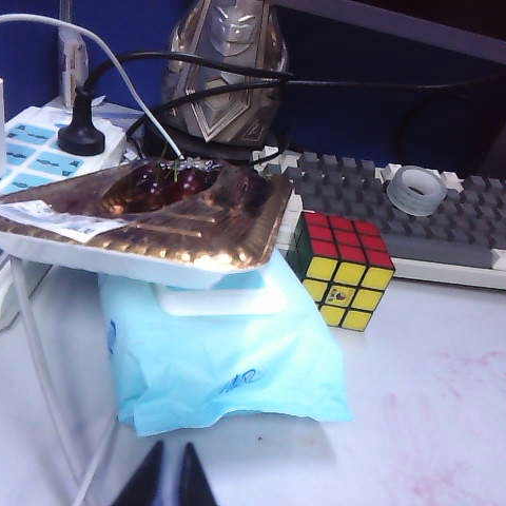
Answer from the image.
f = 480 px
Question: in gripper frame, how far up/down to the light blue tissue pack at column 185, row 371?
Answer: Shift 0.074 meters down.

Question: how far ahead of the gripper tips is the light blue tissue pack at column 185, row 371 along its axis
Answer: Still 0.101 meters.

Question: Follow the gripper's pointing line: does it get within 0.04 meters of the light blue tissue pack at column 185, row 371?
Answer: No.

